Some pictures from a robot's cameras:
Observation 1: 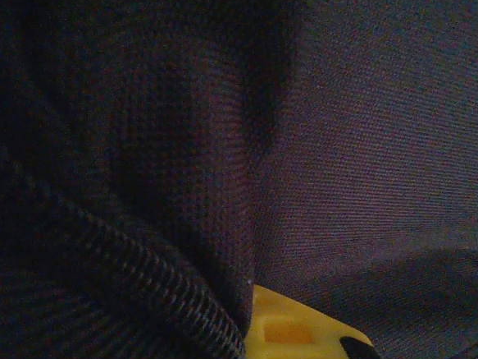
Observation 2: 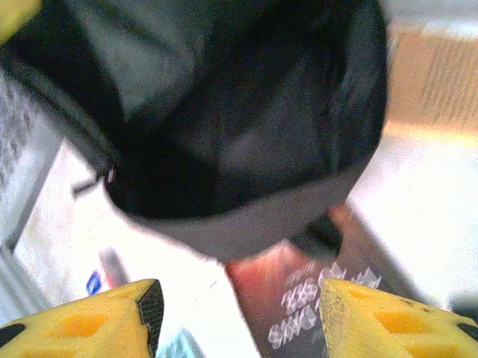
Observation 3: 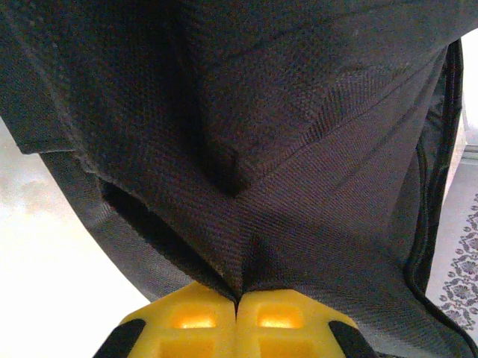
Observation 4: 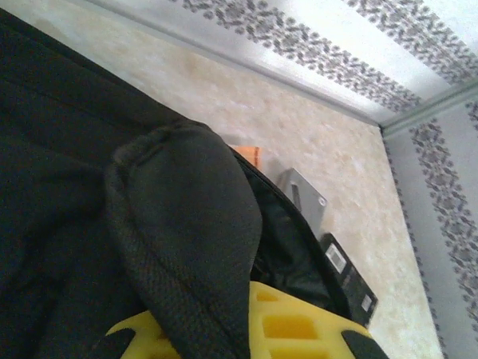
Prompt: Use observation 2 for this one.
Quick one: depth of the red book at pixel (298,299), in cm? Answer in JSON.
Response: {"answer_cm": 27.4}

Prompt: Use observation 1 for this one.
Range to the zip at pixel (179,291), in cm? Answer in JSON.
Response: {"answer_cm": 5.2}

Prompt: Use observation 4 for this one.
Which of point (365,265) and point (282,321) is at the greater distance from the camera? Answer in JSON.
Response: {"answer": "point (365,265)"}

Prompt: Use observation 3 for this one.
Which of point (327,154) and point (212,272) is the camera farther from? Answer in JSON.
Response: {"answer": "point (327,154)"}

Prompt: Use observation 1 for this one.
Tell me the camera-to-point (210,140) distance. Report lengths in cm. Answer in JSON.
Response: {"answer_cm": 6.9}

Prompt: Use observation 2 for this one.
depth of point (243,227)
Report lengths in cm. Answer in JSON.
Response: {"answer_cm": 22.6}

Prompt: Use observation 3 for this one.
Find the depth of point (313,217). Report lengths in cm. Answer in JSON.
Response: {"answer_cm": 12.7}

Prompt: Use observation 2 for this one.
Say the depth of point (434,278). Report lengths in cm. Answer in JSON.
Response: {"answer_cm": 23.8}

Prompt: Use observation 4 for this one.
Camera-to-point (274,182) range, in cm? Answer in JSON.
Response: {"answer_cm": 50.0}

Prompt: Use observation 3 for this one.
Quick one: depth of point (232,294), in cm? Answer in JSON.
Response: {"answer_cm": 7.5}

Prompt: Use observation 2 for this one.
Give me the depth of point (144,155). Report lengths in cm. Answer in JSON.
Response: {"answer_cm": 29.0}

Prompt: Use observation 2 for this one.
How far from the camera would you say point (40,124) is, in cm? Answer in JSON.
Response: {"answer_cm": 56.6}

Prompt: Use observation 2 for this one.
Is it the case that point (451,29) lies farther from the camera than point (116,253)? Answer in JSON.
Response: {"answer": false}

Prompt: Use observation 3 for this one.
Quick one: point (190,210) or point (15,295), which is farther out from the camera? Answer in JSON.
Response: {"answer": "point (15,295)"}

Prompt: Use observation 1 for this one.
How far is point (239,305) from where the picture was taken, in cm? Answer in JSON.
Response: {"answer_cm": 6.8}

